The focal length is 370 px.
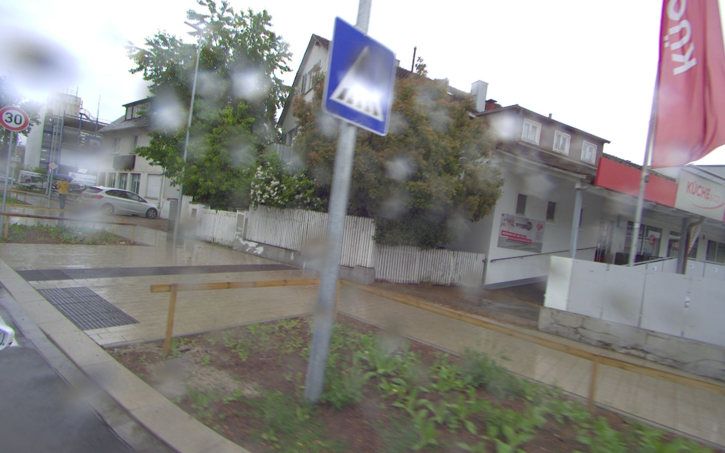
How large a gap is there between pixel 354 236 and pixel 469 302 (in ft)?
10.3

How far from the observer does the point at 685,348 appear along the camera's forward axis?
18.1 ft

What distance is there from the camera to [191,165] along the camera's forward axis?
1591 centimetres

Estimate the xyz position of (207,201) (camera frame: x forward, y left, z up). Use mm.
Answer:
(17872, 7535, 1619)

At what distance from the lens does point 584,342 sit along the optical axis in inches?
247

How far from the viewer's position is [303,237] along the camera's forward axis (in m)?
10.9

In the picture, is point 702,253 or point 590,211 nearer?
point 590,211

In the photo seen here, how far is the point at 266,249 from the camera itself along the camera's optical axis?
11.8 meters

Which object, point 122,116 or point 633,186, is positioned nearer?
point 633,186

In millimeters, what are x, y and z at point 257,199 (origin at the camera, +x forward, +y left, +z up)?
(11459, 3283, 1104)

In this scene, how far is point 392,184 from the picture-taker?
27.1 feet

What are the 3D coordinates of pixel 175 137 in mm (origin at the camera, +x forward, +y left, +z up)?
(18757, 9501, 4805)

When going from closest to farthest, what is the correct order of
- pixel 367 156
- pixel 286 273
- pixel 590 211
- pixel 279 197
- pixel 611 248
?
pixel 367 156, pixel 286 273, pixel 279 197, pixel 590 211, pixel 611 248

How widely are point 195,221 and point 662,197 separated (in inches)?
598

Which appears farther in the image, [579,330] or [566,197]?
[566,197]

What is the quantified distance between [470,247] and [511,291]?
1.81 meters

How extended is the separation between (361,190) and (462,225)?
3173 mm

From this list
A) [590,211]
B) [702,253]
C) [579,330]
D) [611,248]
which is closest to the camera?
[579,330]

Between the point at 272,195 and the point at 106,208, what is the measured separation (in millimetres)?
15715

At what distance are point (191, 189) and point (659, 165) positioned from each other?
52.1 ft

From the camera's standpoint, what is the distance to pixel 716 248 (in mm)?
20442

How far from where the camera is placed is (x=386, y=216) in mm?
9254

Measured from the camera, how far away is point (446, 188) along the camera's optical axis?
27.8 feet
